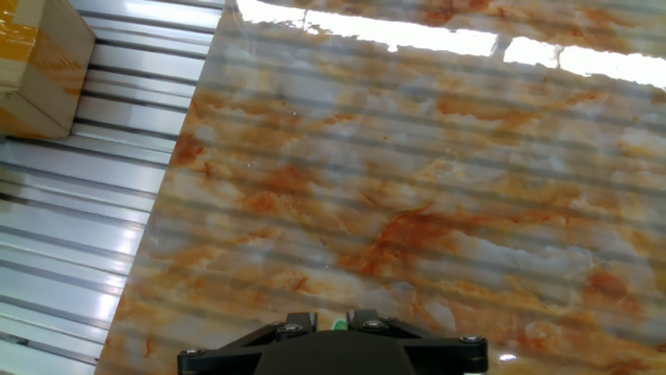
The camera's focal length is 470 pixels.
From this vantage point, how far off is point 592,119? 563 millimetres
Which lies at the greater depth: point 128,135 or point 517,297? point 128,135
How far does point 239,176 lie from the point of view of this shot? 583 millimetres
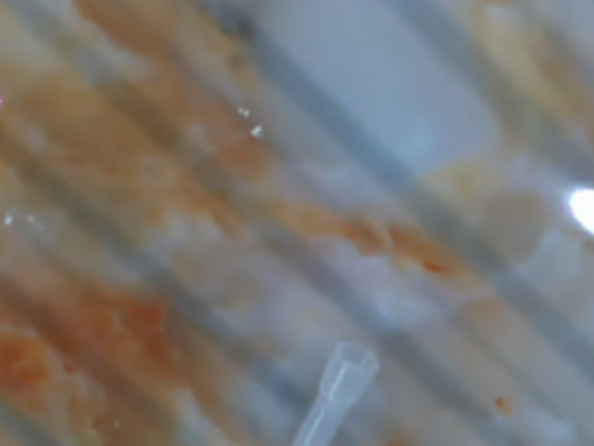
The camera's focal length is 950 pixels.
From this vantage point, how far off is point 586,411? 309 millimetres
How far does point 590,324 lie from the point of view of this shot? 299 millimetres
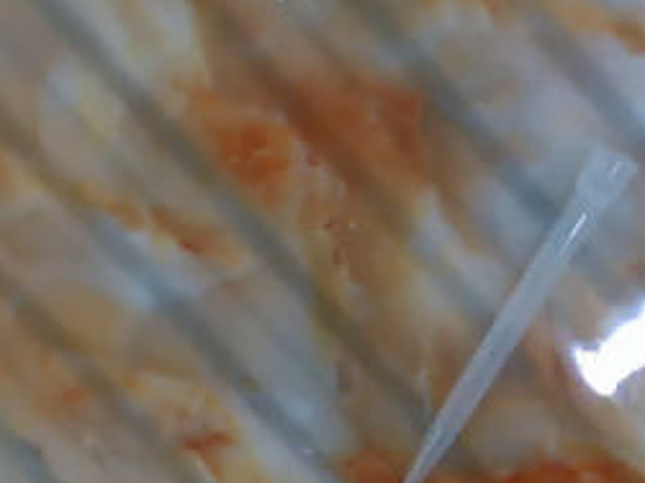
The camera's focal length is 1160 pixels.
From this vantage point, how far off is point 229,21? 391 millimetres
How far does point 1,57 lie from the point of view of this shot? 404 millimetres
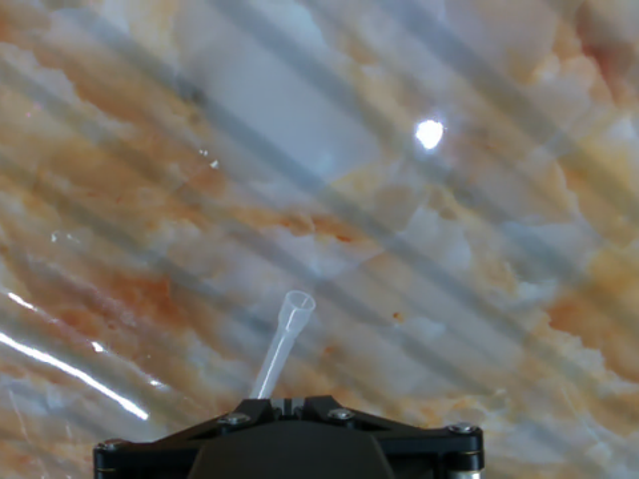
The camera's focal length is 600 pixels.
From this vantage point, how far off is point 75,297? 304 millimetres
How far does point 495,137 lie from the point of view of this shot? 264 millimetres
